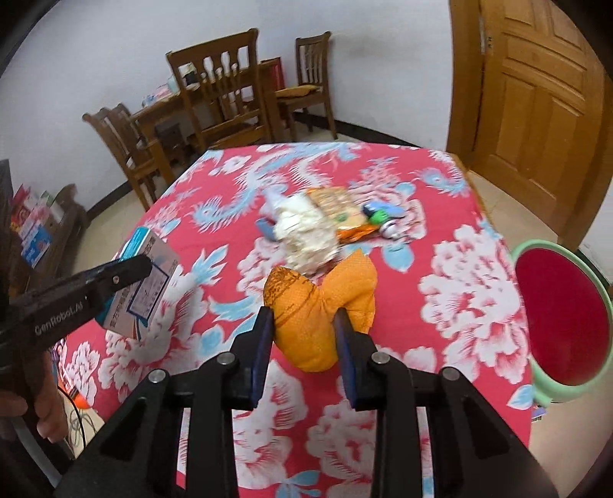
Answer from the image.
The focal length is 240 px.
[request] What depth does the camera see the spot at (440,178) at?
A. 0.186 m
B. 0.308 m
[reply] B
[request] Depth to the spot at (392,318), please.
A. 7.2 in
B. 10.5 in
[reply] A
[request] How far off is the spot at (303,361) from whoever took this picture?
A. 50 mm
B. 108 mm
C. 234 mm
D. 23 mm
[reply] B
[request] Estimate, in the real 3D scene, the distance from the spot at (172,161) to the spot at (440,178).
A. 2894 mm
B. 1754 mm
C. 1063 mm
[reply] B
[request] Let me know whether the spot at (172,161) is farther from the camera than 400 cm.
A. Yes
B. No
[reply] B
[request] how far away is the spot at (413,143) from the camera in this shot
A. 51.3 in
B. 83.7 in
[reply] A
